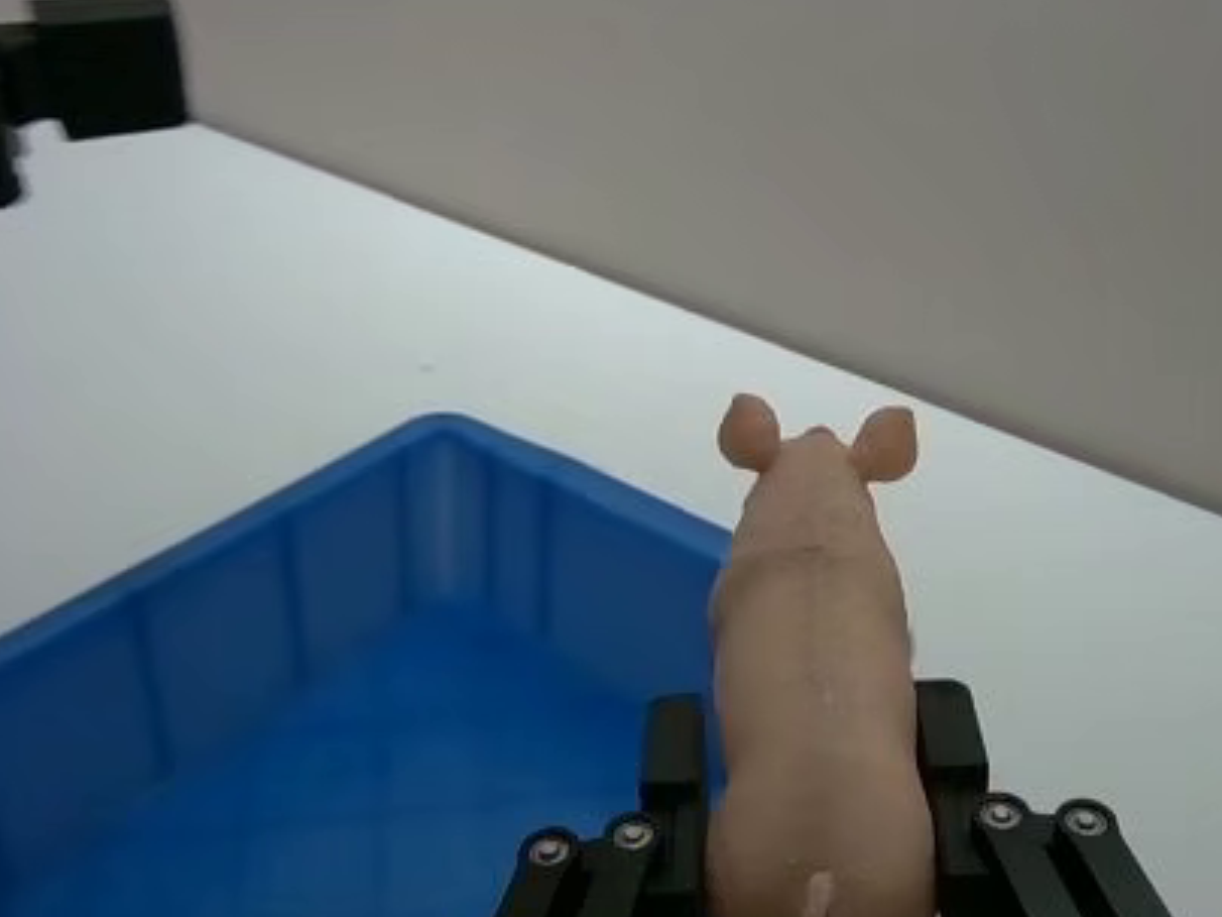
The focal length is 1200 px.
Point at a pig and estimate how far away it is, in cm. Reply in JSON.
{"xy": [818, 833], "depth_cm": 14.3}
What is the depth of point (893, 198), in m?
0.564
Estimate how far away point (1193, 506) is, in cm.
54.0
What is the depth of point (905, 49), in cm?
53.2
